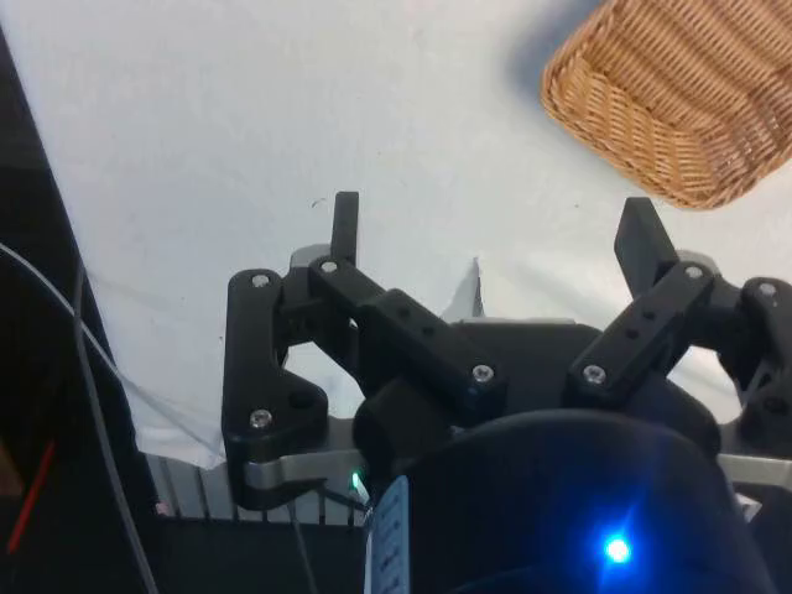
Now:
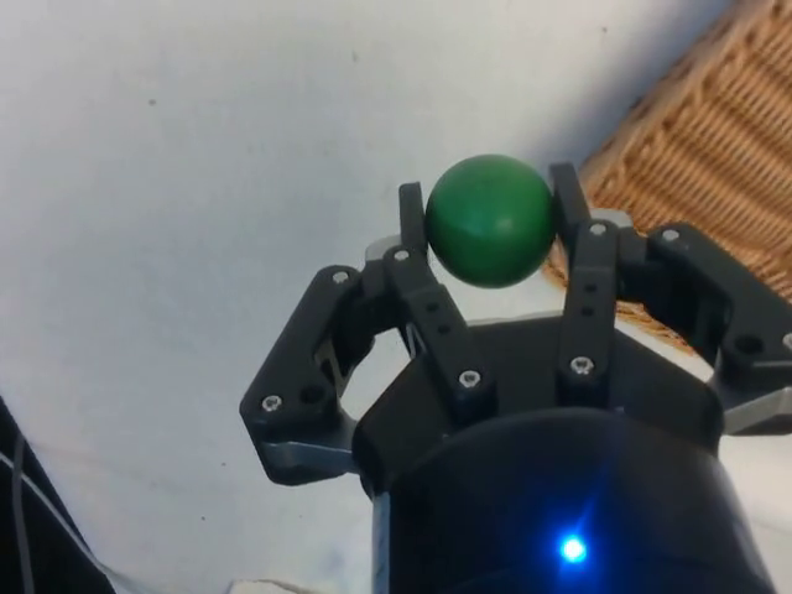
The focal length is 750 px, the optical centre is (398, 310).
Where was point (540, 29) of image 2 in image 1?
out of view
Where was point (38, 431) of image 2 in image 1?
[90, 240]
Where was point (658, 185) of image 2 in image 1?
[638, 45]
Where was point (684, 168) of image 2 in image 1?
[659, 33]
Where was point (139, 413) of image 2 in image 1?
[180, 230]
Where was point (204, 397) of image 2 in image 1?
[239, 219]
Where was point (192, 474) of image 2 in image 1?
[218, 294]
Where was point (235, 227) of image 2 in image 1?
[289, 57]
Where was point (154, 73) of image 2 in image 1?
out of view
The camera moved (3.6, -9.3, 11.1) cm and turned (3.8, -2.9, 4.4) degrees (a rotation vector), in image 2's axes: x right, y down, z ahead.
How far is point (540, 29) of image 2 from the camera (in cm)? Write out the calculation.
Same point in image 1: out of view, so can't triangulate
Depth ~ 38.3 cm
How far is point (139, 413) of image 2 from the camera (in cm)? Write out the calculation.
Same point in image 1: (180, 230)
Lens distortion: small
Without the rotation = (180, 230) rotated by (-3.8, 2.9, -4.4) degrees = (218, 296)
Disparity in y = 296 - 413 = -117 px
Pixels from centre = 296 - 310 = -14 px
Depth = (focal length * move down - pixels from centre * move ahead) / disparity = (750 * (-9.3) - (-14) * 11.1) / (-117) = (-6975 - (-155.4)) / (-117) = -6819.6 / (-117) = 58.3 cm
